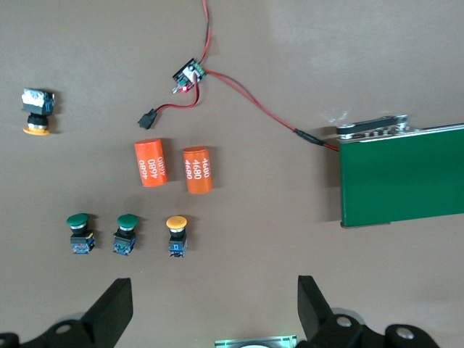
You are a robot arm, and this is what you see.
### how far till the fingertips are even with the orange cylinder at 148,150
13.1 in more.

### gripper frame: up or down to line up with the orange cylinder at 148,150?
The gripper should go up.

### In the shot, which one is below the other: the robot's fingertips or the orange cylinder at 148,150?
In the shot, the robot's fingertips are below the orange cylinder at 148,150.

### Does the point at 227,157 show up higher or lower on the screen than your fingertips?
In the image, the point at 227,157 appears higher than the fingertips.

